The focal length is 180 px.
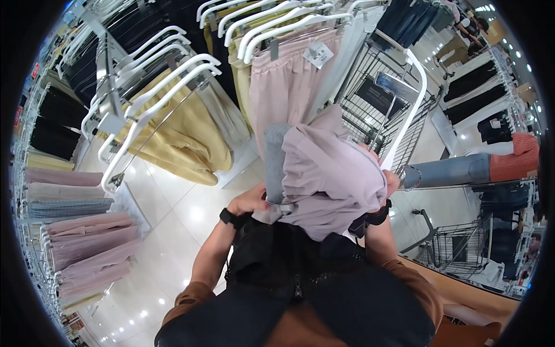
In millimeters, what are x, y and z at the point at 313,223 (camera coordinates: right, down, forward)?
(61, 91, 323)

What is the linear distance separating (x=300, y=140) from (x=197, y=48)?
61.0 centimetres

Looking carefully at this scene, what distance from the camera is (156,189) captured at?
4.606ft

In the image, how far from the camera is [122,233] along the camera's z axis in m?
1.191

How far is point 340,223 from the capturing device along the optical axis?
28.2cm

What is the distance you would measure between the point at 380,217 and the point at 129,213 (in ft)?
6.455

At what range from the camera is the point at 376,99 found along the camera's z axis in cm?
83.5

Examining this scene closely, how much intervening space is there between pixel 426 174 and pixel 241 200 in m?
1.772

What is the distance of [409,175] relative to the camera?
4.440ft

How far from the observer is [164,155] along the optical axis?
1.842 feet

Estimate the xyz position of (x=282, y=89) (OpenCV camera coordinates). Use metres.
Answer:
(0.004, -0.242, 0.462)

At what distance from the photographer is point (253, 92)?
0.419 meters

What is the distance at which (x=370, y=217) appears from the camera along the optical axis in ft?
1.027

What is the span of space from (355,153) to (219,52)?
1.671 ft

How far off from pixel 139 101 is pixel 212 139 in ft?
1.843

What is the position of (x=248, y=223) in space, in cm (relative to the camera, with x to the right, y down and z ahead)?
(-11.7, 17.3, 61.6)

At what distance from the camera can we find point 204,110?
583mm

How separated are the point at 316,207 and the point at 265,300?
0.172 metres
